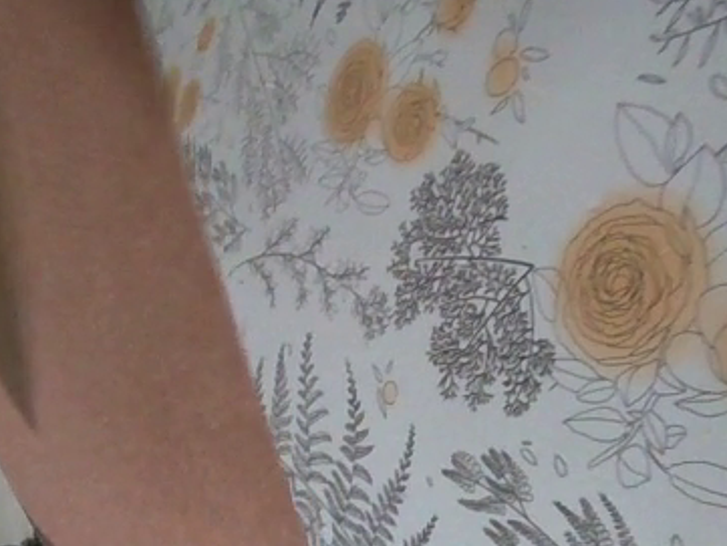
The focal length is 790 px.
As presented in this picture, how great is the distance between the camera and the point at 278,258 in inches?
12.99

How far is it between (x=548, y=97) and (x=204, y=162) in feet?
0.79

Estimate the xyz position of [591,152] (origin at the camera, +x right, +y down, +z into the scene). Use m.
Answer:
(0.057, -0.030, 0.203)

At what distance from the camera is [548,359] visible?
0.20 metres

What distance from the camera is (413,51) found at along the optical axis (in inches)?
10.73

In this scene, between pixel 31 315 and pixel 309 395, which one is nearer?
pixel 31 315

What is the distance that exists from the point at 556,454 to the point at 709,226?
6.5 centimetres

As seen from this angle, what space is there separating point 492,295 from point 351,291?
0.07 meters

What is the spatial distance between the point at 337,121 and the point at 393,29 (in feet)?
0.14

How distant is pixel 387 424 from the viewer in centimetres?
25.3

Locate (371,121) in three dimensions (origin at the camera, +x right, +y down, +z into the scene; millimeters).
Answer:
(3, -54, 287)

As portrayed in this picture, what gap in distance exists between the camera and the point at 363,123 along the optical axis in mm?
292

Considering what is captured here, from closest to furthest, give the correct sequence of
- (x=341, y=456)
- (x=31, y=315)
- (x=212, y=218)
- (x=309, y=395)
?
(x=31, y=315) → (x=341, y=456) → (x=309, y=395) → (x=212, y=218)

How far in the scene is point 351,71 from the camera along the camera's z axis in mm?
305

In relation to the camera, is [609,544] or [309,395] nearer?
[609,544]

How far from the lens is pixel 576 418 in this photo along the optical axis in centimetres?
19.2

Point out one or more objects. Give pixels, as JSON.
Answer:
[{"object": "brown paper", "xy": [105, 343]}]

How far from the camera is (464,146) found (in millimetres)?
243
